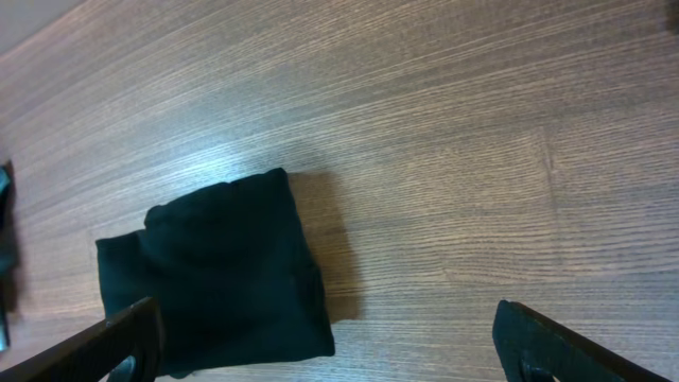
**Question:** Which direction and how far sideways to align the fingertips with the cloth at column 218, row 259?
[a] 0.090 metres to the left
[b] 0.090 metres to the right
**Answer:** a

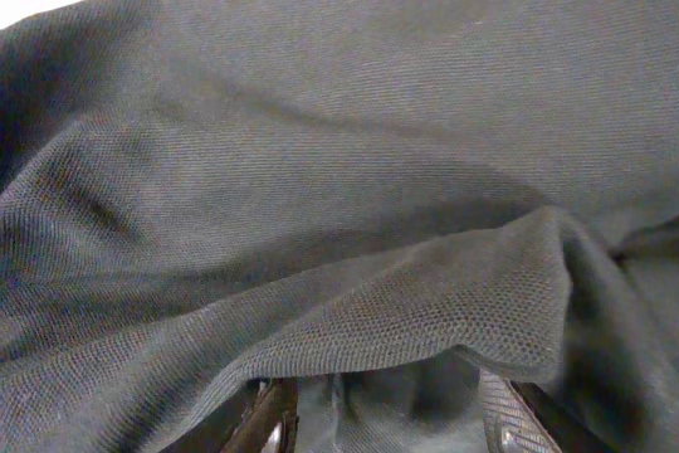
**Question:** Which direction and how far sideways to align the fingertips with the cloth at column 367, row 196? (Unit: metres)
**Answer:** 0.009 metres to the left.

